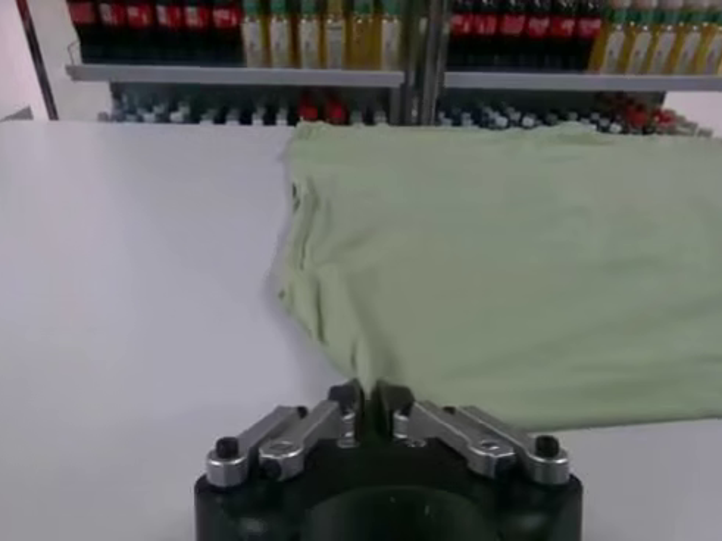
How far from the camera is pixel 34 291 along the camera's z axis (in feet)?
0.94

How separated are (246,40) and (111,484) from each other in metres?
1.28

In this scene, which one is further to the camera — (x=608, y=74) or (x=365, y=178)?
(x=608, y=74)

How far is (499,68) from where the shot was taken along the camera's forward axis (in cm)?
134.0

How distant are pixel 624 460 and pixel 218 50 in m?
1.34

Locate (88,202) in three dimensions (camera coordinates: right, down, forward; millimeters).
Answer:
(-220, -55, 383)

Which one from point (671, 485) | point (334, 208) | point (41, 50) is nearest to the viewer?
point (671, 485)

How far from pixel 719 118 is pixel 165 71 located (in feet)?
6.01

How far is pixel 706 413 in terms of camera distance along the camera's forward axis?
25.1cm

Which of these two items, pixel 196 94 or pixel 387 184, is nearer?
pixel 387 184

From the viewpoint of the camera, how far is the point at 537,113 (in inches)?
57.41

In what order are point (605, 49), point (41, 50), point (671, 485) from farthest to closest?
point (605, 49) → point (41, 50) → point (671, 485)

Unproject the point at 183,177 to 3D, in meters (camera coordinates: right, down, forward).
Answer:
(-0.158, -0.083, 0.426)

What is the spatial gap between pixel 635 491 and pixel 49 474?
9.64 inches

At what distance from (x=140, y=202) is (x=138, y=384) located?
202mm

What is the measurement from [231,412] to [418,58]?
1.21 metres

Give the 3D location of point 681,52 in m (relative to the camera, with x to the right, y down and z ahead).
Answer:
(0.882, -0.600, 1.370)

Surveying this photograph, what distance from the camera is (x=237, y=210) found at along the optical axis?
382 mm

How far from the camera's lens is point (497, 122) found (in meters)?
1.38

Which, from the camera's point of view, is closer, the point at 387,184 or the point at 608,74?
the point at 387,184

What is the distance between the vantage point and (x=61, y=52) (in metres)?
1.23

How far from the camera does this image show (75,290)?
288 mm

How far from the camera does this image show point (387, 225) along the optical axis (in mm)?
368
